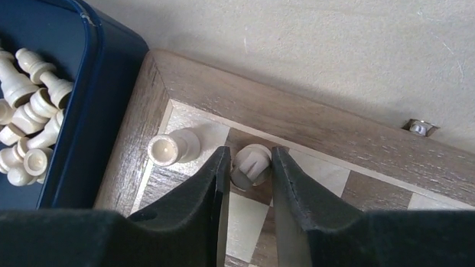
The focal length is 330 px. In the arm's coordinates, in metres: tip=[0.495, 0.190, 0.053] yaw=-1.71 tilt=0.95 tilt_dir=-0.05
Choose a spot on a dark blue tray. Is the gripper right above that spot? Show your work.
Dark blue tray: at (41, 20)
Spot straight below the gripper: (250, 153)
Error right in the image ≈ -0.129 m
Error up in the image ≈ 0.078 m
Image right, in the arm's axes = (cos(yaw), sin(yaw)) = (cos(-1.71), sin(-1.71)) = (-0.139, -0.990)
Image up, in the arm's axes = (-sin(yaw), cos(yaw)) = (0.990, -0.139)
Move = error right × image right + error up × image up = -0.129 × (-0.139, -0.990) + 0.078 × (0.990, -0.139) = (0.095, 0.117) m
New position = tip + move = (0.495, 0.190) + (0.095, 0.117) = (0.590, 0.307) m
Length of the move = √(0.095² + 0.117²) = 0.151 m
Lined up (within 0.02 m)? 0.151 ≥ 0.02, so no
